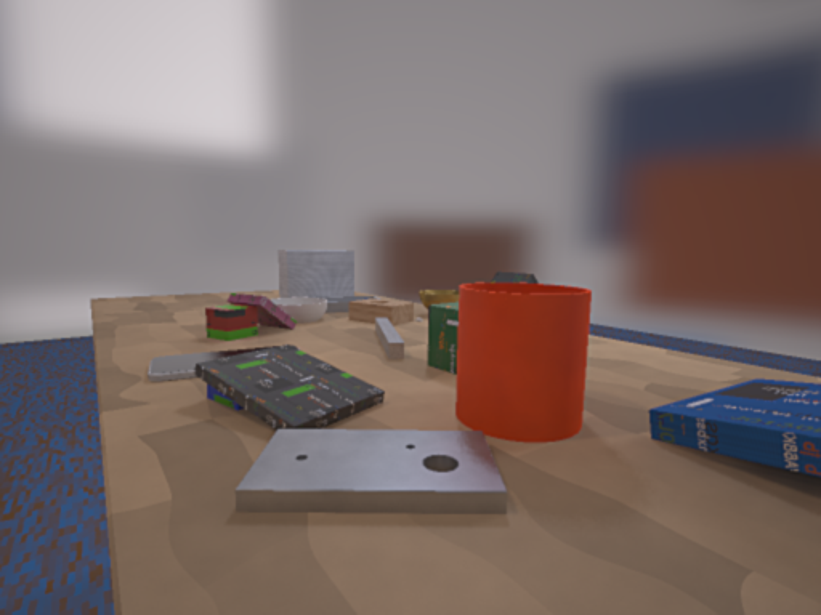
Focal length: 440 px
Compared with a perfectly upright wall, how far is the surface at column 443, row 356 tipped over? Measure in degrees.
0
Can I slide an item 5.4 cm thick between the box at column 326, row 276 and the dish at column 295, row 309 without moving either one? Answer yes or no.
yes
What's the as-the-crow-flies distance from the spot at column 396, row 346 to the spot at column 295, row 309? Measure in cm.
26.0
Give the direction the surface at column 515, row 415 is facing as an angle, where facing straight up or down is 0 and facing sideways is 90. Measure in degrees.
90
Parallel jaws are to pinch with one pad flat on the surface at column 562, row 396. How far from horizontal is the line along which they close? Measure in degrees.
0
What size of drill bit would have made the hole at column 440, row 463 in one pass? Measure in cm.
1.9
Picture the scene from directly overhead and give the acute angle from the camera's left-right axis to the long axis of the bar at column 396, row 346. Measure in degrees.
80
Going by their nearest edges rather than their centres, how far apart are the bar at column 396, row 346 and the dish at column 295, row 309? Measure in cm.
11.2
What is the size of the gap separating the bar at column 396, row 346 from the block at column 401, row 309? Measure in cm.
3.7
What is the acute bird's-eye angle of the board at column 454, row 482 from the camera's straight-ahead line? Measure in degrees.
89
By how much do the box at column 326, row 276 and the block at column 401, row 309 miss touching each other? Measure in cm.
16.5
